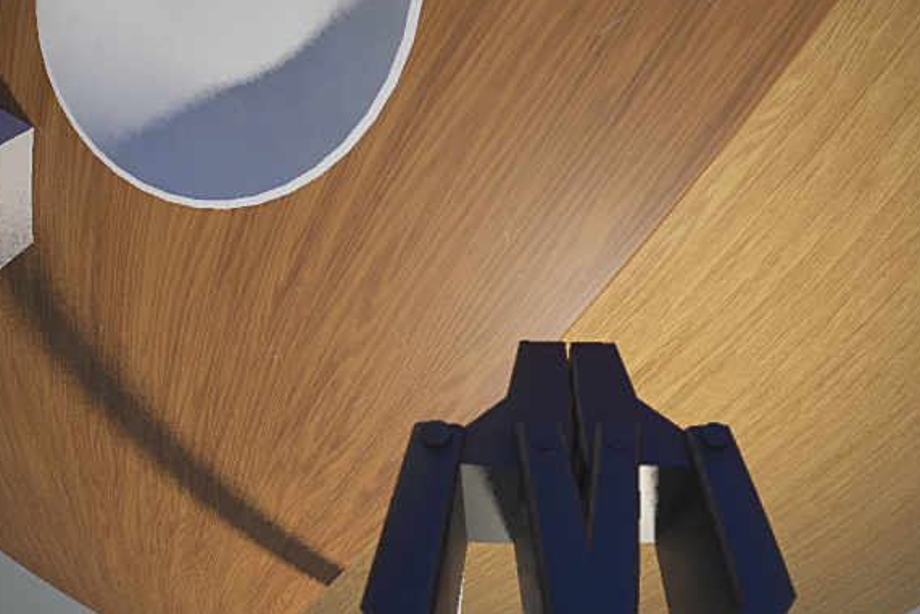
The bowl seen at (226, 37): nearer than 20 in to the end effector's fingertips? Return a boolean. True
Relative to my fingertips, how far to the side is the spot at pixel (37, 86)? Probably 9.3 in left.
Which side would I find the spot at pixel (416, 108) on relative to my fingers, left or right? The spot at pixel (416, 108)? left.
